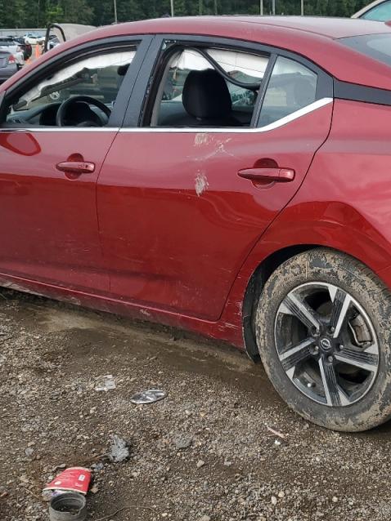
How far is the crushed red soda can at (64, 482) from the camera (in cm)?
292.4
